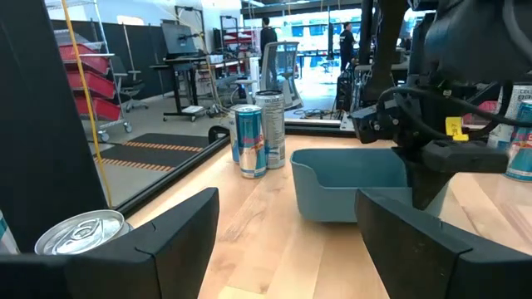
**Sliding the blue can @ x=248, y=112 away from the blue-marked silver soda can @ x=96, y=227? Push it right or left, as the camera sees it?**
right

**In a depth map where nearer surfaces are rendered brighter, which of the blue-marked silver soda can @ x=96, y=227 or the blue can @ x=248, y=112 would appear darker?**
the blue can

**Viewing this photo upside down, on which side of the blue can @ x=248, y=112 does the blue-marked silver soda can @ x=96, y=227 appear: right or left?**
right

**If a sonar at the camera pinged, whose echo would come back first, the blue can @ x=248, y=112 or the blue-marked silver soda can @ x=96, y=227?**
the blue-marked silver soda can

